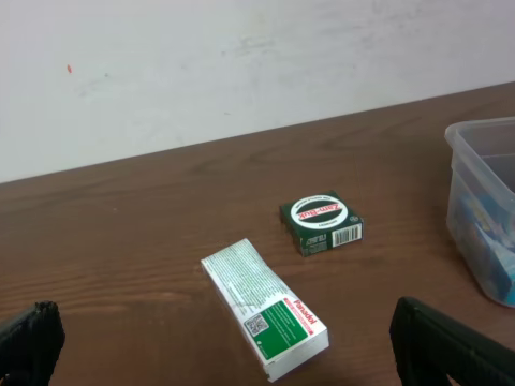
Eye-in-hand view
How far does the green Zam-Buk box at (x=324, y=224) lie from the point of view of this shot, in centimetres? Approximately 34 centimetres.
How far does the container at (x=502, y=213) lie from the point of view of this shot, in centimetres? Approximately 24 centimetres.
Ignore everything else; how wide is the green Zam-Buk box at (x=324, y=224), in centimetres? I'd say 7 centimetres.
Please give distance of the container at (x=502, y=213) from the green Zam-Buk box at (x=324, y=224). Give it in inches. My estimate is 5 inches.
